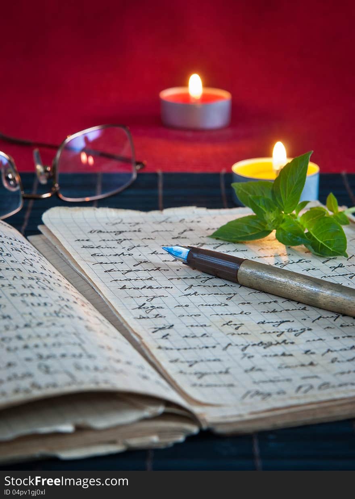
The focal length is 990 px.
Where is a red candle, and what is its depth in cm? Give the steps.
Pixel: (195, 106)
Edge pixels: (161, 105), (230, 107)
Span in the image = sqrt((230 - 161)**2 + (107 - 105)**2) = 69 px
True span ~ 4.0 cm
Depth = focal length * true span / span in the image = 990 * 4.0 / 69 = 57.4 cm
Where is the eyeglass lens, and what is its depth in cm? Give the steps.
Pixel: (96, 163)
Edge pixels: (59, 184), (130, 142)
Span in the image = sqrt((130 - 59)**2 + (184 - 142)**2) = 82 px
True span ~ 4.0 cm
Depth = focal length * true span / span in the image = 990 * 4.0 / 82 = 48.3 cm
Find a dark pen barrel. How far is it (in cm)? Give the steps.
Pixel: (214, 263)
Edge pixels: (187, 254), (237, 270)
Span in the image = sqrt((237 - 187)**2 + (270 - 254)**2) = 52 px
True span ~ 1.9 cm
Depth = focal length * true span / span in the image = 990 * 1.9 / 52 = 36.2 cm
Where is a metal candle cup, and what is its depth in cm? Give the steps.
Pixel: (269, 174)
Edge pixels: (231, 168), (318, 183)
Span in the image = sqrt((318 - 231)**2 + (183 - 168)**2) = 88 px
True span ~ 3.9 cm
Depth = focal length * true span / span in the image = 990 * 3.9 / 88 = 43.9 cm
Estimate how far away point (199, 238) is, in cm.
38.6
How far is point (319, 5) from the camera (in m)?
0.67
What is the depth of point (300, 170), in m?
0.37
